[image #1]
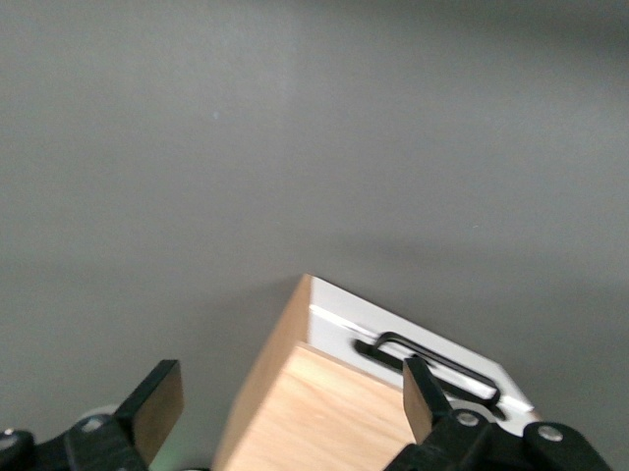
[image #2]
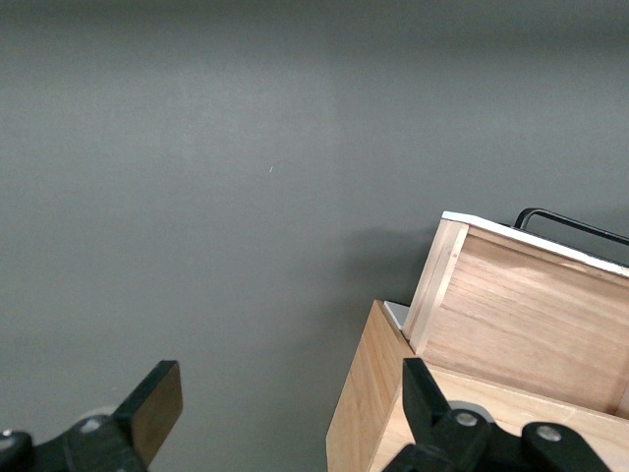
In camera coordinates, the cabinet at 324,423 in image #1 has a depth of 38.6 cm.
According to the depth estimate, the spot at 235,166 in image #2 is 55.7 cm from the camera.
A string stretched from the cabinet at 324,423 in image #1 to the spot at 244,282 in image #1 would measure 25.3 cm.
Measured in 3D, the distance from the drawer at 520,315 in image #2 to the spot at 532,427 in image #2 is 41.1 cm.
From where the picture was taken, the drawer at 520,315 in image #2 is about 46.5 cm away.
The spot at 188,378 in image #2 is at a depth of 61.2 cm.
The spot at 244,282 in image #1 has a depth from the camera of 57.2 cm.
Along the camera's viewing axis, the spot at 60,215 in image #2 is 56.2 cm out.
